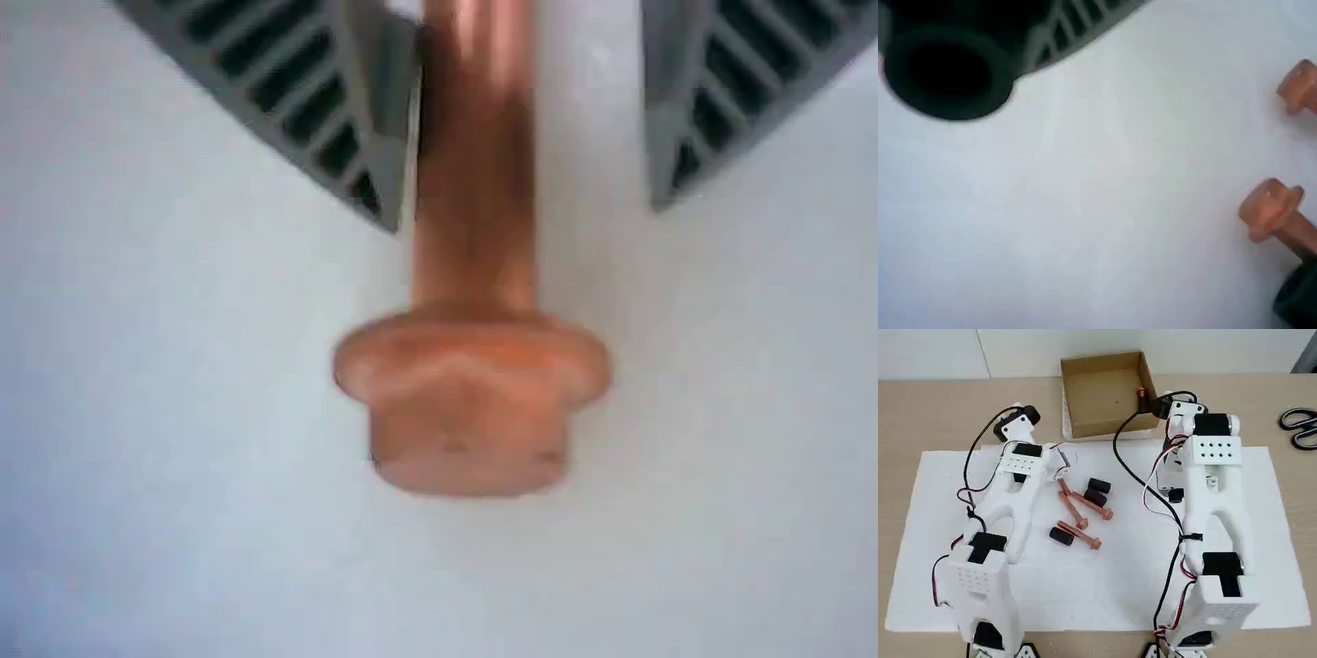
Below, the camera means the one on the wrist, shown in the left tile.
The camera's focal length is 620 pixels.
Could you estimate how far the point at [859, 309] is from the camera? Maybe 135 mm.
